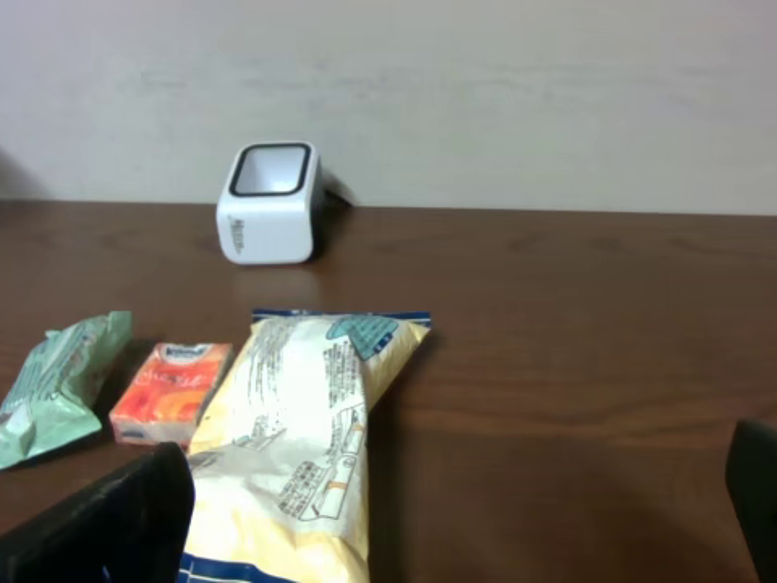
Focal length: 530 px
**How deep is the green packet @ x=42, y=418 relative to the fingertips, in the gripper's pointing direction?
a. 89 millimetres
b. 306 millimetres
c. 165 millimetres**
c

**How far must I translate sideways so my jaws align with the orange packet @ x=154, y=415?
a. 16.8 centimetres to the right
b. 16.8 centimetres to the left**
b

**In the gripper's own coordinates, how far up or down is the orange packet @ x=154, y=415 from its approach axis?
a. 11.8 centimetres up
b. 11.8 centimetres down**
b

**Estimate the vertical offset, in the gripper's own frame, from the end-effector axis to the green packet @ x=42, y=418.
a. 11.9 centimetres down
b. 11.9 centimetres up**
a

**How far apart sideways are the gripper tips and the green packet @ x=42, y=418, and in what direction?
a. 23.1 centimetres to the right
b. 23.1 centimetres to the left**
b

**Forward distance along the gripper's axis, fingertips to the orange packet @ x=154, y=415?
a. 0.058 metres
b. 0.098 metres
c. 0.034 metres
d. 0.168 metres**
d

